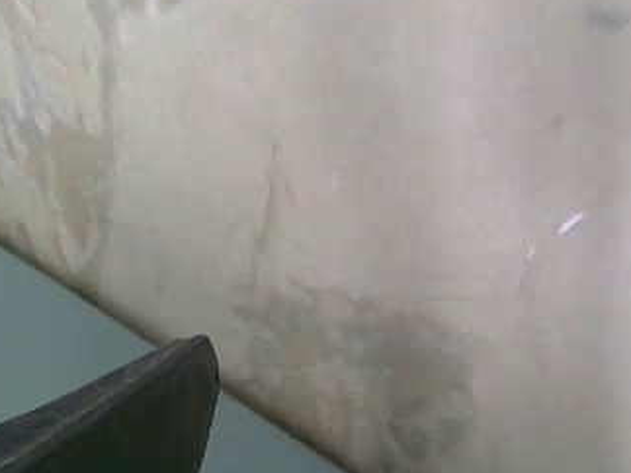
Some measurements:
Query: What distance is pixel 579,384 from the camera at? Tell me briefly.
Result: The picture puts pixel 579,384 at a depth of 230 millimetres.
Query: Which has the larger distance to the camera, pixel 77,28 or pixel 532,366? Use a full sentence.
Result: Comparing pixel 77,28 with pixel 532,366, the object at greater depth is pixel 77,28.
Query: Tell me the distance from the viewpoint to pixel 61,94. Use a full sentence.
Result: As far as I can tell, pixel 61,94 is 283 millimetres from the camera.
